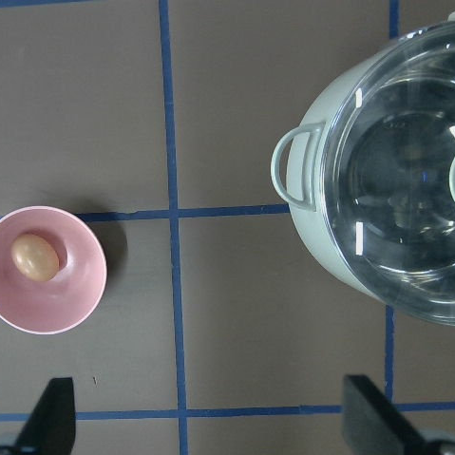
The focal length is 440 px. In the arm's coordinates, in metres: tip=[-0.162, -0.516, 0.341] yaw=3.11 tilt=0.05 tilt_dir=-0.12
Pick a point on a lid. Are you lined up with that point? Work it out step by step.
Lid: pixel (398, 184)
Spot straight below the gripper: (198, 249)
Offset right in the image ≈ 0.201 m
Offset up in the image ≈ 0.072 m
Image right, in the arm's axes = (cos(yaw), sin(yaw)) = (cos(3.11), sin(3.11)) = (-1.000, 0.032)
Image up, in the arm's axes = (-sin(yaw), cos(yaw)) = (-0.032, -1.000)
Move = offset right · image right + offset up · image up = 0.201 · (-1.000, 0.032) + 0.072 · (-0.032, -1.000) = (-0.203, -0.066) m
New position = tip + move = (-0.162, -0.516) + (-0.203, -0.066) = (-0.365, -0.582) m
Length of the move = √((-0.203)² + (-0.066)²) = 0.213 m
Lined up (within 0.02 m)? 0.213 ≥ 0.02, so no
